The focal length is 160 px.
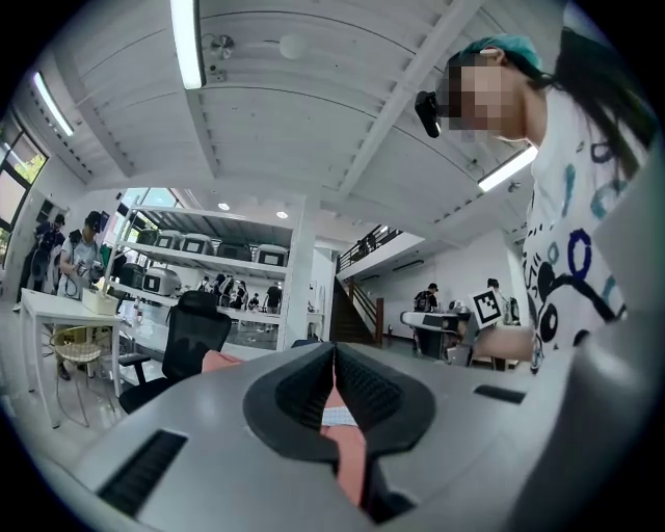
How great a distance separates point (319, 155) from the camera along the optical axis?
1.754m

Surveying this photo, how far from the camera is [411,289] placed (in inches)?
187.33

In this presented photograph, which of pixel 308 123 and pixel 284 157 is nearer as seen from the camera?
pixel 308 123

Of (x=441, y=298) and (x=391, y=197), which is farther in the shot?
(x=441, y=298)

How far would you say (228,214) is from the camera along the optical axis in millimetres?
1297

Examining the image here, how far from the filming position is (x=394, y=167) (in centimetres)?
181.9

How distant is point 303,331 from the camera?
5.512 feet

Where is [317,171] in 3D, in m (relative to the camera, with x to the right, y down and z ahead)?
(-0.206, -1.339, 2.032)

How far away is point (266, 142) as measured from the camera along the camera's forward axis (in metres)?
1.560

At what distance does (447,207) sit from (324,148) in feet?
7.548

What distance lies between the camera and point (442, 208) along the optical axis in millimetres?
2412

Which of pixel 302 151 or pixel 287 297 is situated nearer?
pixel 287 297

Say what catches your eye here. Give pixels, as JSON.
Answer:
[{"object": "shirt", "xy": [335, 417]}]

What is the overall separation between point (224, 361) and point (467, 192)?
132.90 inches

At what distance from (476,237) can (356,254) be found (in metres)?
4.446

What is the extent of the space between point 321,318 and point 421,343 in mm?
3949

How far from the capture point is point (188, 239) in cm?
121.3

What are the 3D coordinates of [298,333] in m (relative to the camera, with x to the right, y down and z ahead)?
(-0.372, 0.756, 1.660)
